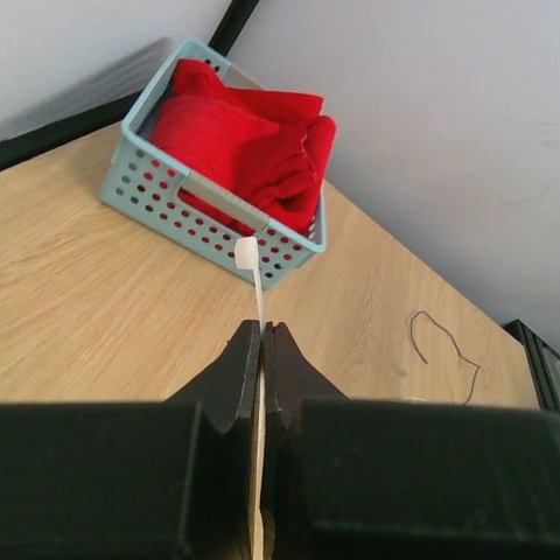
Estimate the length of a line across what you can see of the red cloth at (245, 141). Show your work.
Physical span ≈ 19.2 cm
Edge pixels: (161, 110), (323, 170)
Apparent span = √((323 - 161)² + (170 - 110)²) = 173 px
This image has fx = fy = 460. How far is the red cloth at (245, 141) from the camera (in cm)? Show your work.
Distance = focal length × physical span / apparent span = 460 × 19.2 / 173 = 51.1 cm
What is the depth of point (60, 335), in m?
0.31
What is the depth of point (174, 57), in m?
0.52
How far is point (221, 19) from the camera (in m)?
0.72
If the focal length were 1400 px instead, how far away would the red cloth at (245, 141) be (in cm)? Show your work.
Distance = focal length × physical span / apparent span = 1400 × 19.2 / 173 = 155.4 cm
